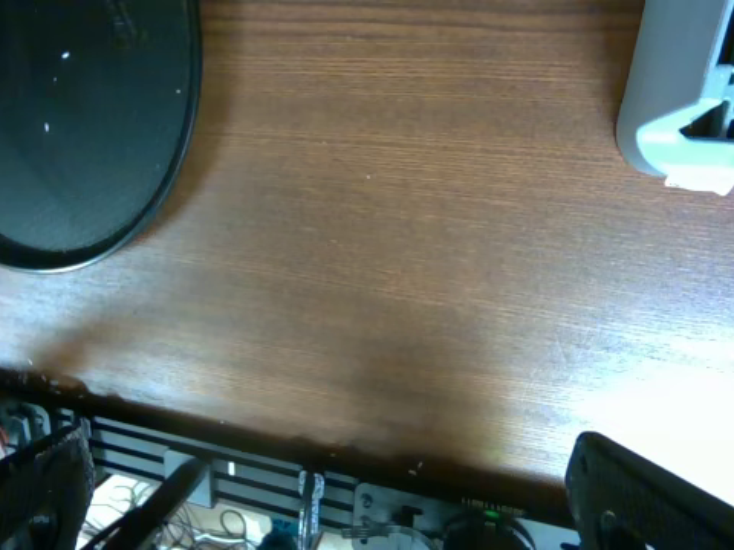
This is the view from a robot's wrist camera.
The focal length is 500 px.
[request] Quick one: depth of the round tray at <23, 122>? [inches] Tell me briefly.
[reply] Roughly 15.7 inches.
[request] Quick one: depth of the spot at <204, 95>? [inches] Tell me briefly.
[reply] Roughly 14.2 inches.
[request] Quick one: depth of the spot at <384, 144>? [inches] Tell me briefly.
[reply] Roughly 13.5 inches.
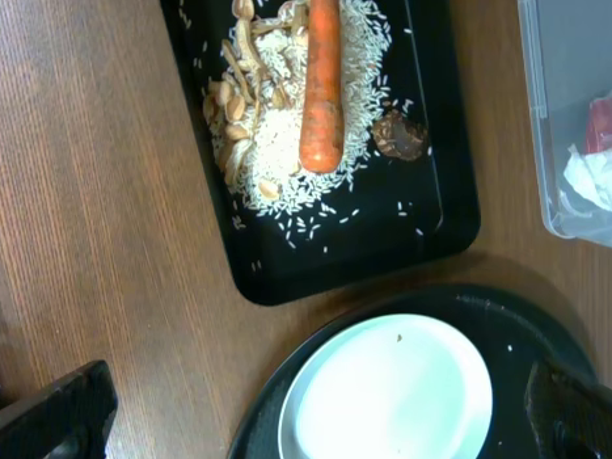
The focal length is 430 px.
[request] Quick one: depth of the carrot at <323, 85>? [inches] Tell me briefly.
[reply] Roughly 10.9 inches.
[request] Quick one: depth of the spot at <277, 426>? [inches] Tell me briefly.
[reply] Roughly 13.5 inches.
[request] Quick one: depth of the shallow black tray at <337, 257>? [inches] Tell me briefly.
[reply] Roughly 13.2 inches.
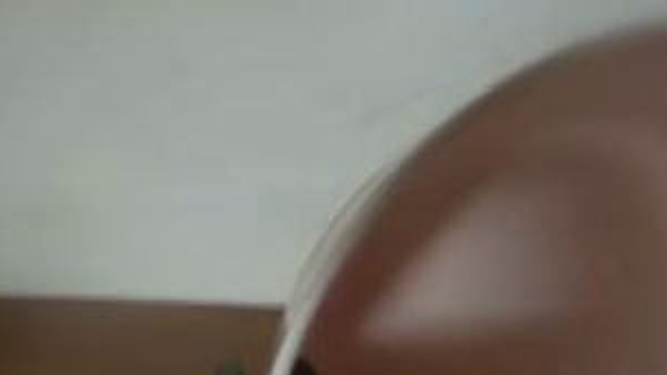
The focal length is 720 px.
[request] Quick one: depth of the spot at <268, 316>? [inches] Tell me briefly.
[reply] Roughly 24.0 inches.
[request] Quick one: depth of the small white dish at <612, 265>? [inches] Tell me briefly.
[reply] Roughly 6.0 inches.
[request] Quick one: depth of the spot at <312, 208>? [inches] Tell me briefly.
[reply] Roughly 19.6 inches.
